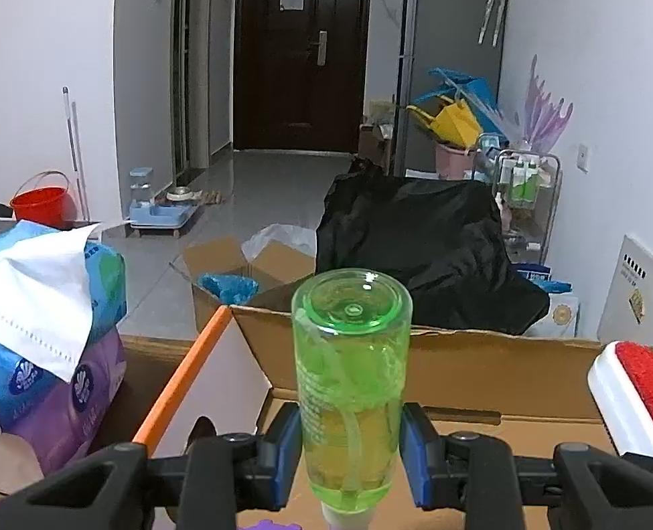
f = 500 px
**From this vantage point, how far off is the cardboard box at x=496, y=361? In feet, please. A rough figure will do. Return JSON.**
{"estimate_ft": 1}

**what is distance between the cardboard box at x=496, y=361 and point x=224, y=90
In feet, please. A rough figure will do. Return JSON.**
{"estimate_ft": 14}

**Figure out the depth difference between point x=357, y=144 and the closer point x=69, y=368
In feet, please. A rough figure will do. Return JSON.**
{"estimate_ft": 14}

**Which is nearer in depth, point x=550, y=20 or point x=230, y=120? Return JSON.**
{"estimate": "point x=550, y=20"}

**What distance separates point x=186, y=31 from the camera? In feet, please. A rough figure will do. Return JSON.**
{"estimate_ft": 11}

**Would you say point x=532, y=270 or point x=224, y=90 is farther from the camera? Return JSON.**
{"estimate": "point x=224, y=90"}

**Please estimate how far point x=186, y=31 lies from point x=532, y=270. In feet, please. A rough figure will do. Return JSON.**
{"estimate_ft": 9}

